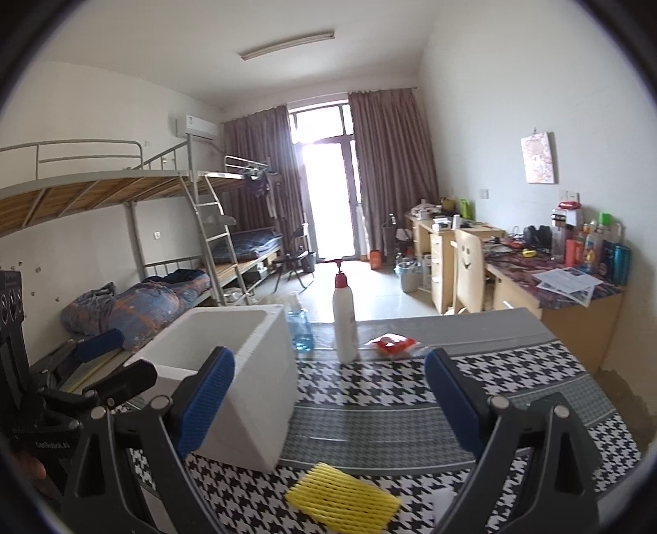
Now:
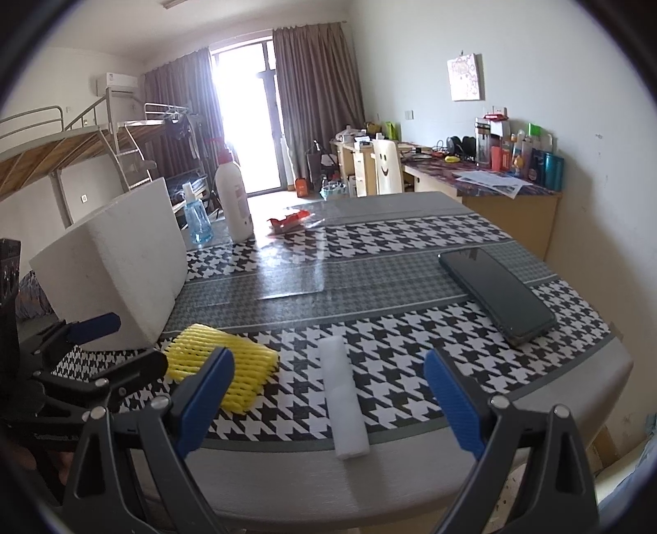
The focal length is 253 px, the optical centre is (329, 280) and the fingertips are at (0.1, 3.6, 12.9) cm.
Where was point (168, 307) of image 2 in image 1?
[283, 433]
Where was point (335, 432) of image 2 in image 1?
out of view
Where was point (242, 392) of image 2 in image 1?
[373, 531]
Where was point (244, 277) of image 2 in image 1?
[359, 412]
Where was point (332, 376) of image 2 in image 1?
[443, 519]
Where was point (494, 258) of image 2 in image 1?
[568, 400]
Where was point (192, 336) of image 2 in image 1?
[321, 477]
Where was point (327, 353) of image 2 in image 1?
[440, 502]
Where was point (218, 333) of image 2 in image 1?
[345, 477]
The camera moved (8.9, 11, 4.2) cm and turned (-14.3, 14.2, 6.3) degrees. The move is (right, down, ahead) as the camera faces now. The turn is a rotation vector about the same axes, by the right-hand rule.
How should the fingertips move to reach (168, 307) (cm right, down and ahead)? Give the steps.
Same point in image 1: (283, 433)
Lens distortion: too large to triangulate
Estimated depth ≈ 27.6 cm
Right of the camera ≈ -20.8 cm
Down from the camera ≈ 3.5 cm
Offset = (right, down, depth) - fingertips = (-20.8, 3.5, 27.6) - (0.1, 3.6, 12.9) = (-20.9, -0.1, 14.7) cm
Would the fingertips close on that exact spot? no
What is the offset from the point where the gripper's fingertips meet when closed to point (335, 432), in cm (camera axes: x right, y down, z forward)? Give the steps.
Same point in image 1: out of view, so can't triangulate
Estimated depth ≈ 14.5 cm
Right of the camera ≈ 0.4 cm
Down from the camera ≈ 10.1 cm
Offset = (right, down, depth) - fingertips = (0.4, 10.1, 14.5) - (0.1, 3.6, 12.9) = (0.3, 6.5, 1.6) cm
Would the fingertips close on that exact spot? no
